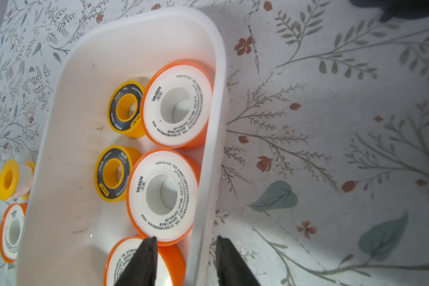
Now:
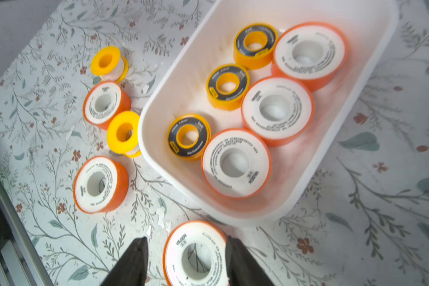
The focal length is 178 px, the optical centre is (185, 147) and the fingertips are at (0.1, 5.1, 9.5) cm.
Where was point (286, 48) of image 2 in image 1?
[153, 108]
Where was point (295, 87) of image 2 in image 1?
[174, 159]
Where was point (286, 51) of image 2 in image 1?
[154, 112]
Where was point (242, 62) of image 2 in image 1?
[123, 137]
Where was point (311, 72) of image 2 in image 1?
[186, 130]
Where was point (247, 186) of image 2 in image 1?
out of view
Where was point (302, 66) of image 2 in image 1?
[174, 127]
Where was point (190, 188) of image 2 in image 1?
out of view
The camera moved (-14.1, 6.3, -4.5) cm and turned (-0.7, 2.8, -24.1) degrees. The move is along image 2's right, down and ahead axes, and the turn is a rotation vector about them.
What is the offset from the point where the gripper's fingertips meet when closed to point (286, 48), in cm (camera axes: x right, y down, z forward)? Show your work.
In image 1: (153, 108)
Lens distortion: small
With the camera's turn undone = (153, 108) rotated by (0.7, -2.8, 24.1) degrees = (164, 94)
Disparity in x = 164 − 286 = -122 px
Pixels from centre = 164 − 185 = -21 px
Depth = (focal length × move right − pixels from centre × move ahead) / disparity = (178 × (-14.1) − (-21) × (-4.5)) / (-122) = (-2509.8 − 94.5) / (-122) = -2604.3 / (-122) = 21.3 cm
Right of the camera ≈ 12.1 cm
Down from the camera ≈ -11.1 cm
Offset = (right, down, depth) − fingertips = (12.1, -11.1, 21.3) − (0.1, 5.1, 9.5) = (12.0, -16.2, 11.8) cm
If I closed now, would that point be between the fingertips? no
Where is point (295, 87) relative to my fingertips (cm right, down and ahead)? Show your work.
In image 1: (174, 159)
Lens distortion: small
With the camera's turn undone = (174, 159) rotated by (0.7, -2.8, 24.1) degrees = (162, 150)
Disparity in x = 162 − 295 = -133 px
Pixels from centre = 162 − 185 = -23 px
Depth = (focal length × move right − pixels from centre × move ahead) / disparity = (178 × (-14.1) − (-23) × (-4.5)) / (-133) = (-2509.8 − 103.5) / (-133) = -2613.3 / (-133) = 19.6 cm
Right of the camera ≈ 12.1 cm
Down from the camera ≈ -6.1 cm
Offset = (right, down, depth) − fingertips = (12.1, -6.1, 19.6) − (0.1, 5.1, 9.5) = (12.0, -11.2, 10.1) cm
If I closed now, would that point be between the fingertips? no
